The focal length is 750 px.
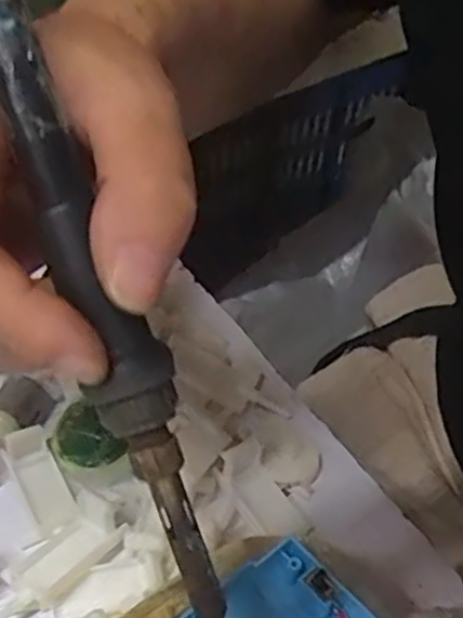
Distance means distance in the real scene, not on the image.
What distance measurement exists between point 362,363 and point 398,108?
1.738ft

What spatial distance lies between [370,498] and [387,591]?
40 mm

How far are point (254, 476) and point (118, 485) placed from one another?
0.053 m

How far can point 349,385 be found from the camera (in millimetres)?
407

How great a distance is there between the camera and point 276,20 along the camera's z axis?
0.339 m

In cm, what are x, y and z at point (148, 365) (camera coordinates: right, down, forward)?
(-1.9, 1.4, 17.5)

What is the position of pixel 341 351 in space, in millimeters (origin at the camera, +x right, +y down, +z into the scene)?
(67, 27, 454)

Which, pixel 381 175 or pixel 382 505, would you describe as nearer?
pixel 382 505

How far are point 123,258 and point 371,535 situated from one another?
0.165 m

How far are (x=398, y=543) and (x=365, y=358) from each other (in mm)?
164

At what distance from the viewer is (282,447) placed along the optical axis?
0.297 metres

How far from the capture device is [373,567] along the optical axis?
0.265 meters

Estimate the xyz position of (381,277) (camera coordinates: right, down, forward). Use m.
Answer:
(0.159, -0.030, 0.806)

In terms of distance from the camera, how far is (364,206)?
88.2cm

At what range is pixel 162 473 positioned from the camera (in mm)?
178

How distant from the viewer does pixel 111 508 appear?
0.258 metres

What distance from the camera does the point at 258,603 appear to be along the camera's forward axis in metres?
0.224

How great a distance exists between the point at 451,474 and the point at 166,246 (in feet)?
0.787

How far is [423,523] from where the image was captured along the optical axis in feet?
1.071
